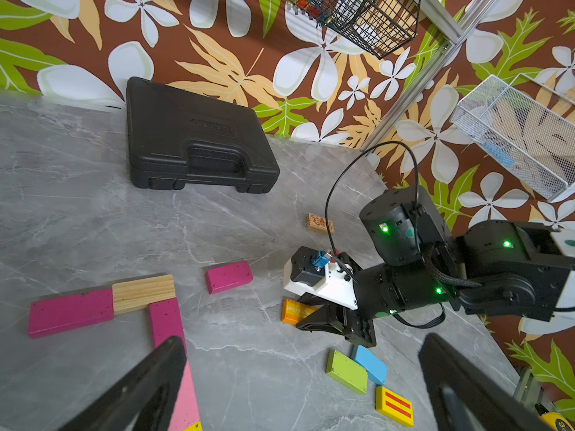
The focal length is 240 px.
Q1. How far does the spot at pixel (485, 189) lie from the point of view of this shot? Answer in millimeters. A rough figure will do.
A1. Approx. 610 millimeters

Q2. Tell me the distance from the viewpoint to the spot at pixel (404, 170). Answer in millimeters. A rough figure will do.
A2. Approx. 797 millimeters

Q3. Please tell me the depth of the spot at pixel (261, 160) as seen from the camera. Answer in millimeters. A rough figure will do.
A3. Approx. 440 millimeters

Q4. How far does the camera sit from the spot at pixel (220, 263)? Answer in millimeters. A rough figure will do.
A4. Approx. 363 millimeters

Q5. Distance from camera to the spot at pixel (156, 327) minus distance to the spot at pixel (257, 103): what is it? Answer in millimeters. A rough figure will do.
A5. Approx. -309 millimeters

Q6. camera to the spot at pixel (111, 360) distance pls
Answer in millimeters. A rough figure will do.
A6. Approx. 252 millimeters

